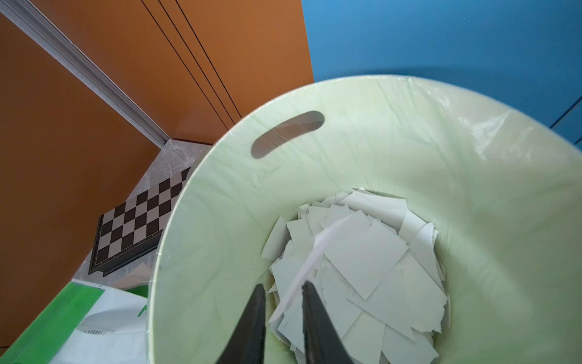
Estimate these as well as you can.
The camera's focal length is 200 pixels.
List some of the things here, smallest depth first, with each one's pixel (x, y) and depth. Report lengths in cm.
1. pale green trash bin: [502, 191]; 14.9 cm
2. white paper piece: [446, 321]; 22.0 cm
3. white paper piece: [397, 348]; 22.8 cm
4. white paper piece: [426, 301]; 24.2 cm
5. white paper piece: [363, 342]; 24.3 cm
6. white paper piece: [388, 303]; 25.6 cm
7. white paper piece: [421, 248]; 26.1 cm
8. white paper piece: [342, 313]; 26.7 cm
9. white paper piece: [412, 224]; 27.1 cm
10. white paper piece: [392, 211]; 29.5 cm
11. white paper piece: [364, 257]; 29.6 cm
12. white paper piece: [275, 244]; 32.5 cm
13. white paper piece: [340, 228]; 33.0 cm
14. white paper piece: [299, 230]; 34.5 cm
15. white paper piece: [336, 212]; 34.7 cm
16. white paper piece: [316, 215]; 35.2 cm
17. checkered board: [132, 230]; 52.5 cm

